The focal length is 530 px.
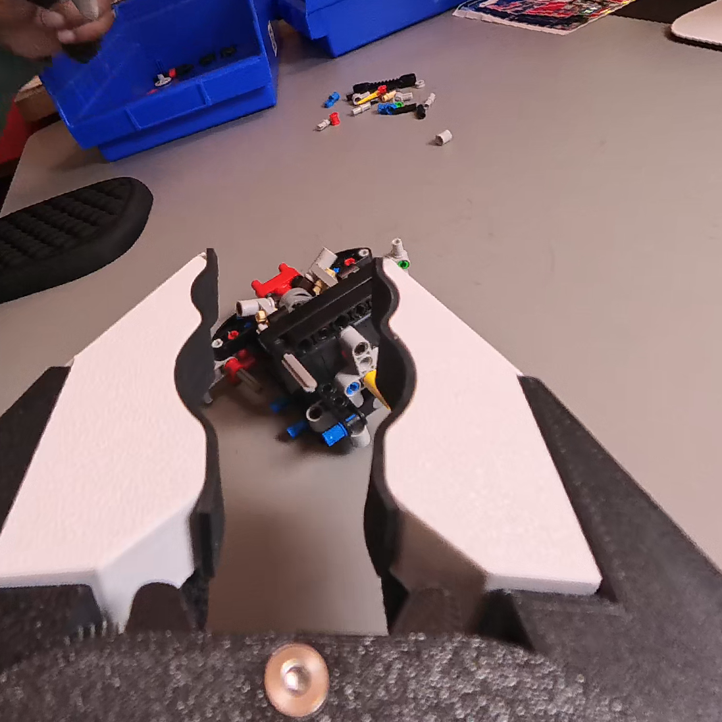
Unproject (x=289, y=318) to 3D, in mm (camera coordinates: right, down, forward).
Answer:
(-27, -17, 193)

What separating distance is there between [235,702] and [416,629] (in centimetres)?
2.0

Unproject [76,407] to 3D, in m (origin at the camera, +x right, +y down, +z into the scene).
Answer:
(-0.045, 0.007, 0.081)

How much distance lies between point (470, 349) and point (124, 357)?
0.208 feet

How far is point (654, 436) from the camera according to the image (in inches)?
7.35

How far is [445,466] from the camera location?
0.079m

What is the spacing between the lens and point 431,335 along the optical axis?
104mm

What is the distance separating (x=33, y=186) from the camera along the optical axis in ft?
1.692

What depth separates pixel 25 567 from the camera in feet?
0.201

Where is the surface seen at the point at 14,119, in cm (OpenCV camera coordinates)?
(-57.1, -40.1, 77.6)

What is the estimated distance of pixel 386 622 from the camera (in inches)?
6.60

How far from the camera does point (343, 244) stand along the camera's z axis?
11.91 inches

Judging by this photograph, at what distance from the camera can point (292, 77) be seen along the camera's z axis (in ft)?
1.738

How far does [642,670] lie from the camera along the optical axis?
0.061 meters
